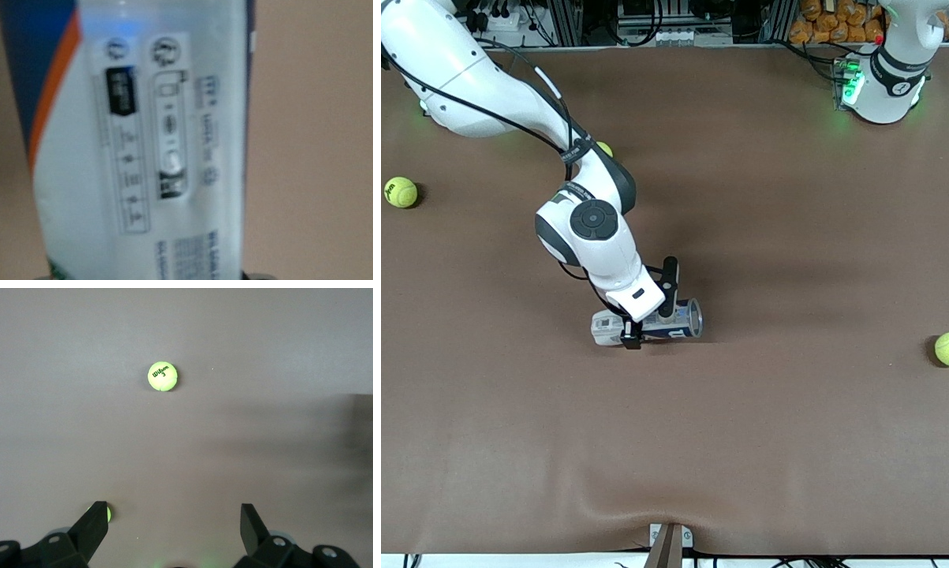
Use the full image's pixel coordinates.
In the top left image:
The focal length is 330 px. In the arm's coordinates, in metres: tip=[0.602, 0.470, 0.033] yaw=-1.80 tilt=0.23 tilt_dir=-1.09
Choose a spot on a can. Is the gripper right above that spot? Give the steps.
Can: at (143, 144)
Where the gripper would land: (157, 255)
Offset right in the picture ≈ -0.013 m
Offset up in the picture ≈ 0.055 m
Picture right, in the arm's axes = (cos(yaw), sin(yaw)) = (cos(-1.80), sin(-1.80)) = (-0.227, -0.974)
Picture up, in the arm's axes = (-sin(yaw), cos(yaw)) = (0.974, -0.227)
Move = offset right · picture right + offset up · picture up = -0.013 · (-0.227, -0.974) + 0.055 · (0.974, -0.227) = (0.057, 0.000) m
New position = tip + move = (0.602, 0.470) + (0.057, 0.000) = (0.659, 0.470) m
Length of the move = √(0.057² + 0.000²) = 0.057 m
Lined up (within 0.02 m)? 0.057 ≥ 0.02, so no
